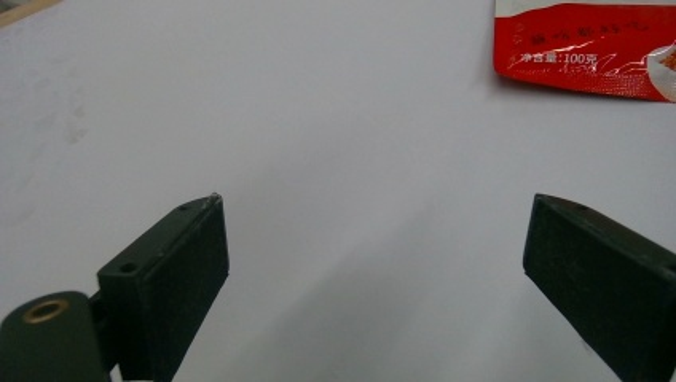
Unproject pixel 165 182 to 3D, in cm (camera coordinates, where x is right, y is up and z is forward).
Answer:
(-9.2, 0.5, 18.3)

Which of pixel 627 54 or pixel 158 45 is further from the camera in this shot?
pixel 158 45

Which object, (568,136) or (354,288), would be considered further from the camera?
(568,136)

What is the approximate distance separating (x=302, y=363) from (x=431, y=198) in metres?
0.09

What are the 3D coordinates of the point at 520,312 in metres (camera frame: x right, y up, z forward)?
(0.069, -0.046, 0.131)

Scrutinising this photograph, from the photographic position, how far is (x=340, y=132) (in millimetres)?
190

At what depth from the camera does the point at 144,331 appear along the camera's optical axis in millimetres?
61

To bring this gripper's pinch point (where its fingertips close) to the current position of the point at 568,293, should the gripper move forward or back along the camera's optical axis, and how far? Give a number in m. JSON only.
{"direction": "back", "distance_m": 0.032}

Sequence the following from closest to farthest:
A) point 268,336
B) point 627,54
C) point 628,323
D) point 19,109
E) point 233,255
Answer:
point 628,323 → point 268,336 → point 233,255 → point 627,54 → point 19,109

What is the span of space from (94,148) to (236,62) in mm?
102

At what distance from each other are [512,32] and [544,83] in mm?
43

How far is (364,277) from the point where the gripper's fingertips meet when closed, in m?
0.04

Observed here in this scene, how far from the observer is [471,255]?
14.5cm

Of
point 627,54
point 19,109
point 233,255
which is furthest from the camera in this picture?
point 19,109

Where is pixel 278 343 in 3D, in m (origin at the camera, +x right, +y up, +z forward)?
(-0.023, -0.059, 0.134)

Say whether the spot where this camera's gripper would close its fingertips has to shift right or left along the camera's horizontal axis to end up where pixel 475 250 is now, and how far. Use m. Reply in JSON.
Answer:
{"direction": "right", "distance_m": 0.048}

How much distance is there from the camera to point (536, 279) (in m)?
0.09

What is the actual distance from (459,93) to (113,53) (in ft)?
0.81

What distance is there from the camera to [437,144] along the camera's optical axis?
17.9 cm

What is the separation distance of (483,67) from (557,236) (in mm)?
152

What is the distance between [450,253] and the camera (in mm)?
146

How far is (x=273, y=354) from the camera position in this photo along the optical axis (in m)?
0.13

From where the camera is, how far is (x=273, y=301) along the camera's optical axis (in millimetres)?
143

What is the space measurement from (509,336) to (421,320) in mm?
32

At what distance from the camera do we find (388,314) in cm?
13.6

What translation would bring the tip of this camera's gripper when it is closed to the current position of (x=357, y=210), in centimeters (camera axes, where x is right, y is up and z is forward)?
(-0.1, -0.2, 4.9)

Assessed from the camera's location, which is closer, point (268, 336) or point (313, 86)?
point (268, 336)
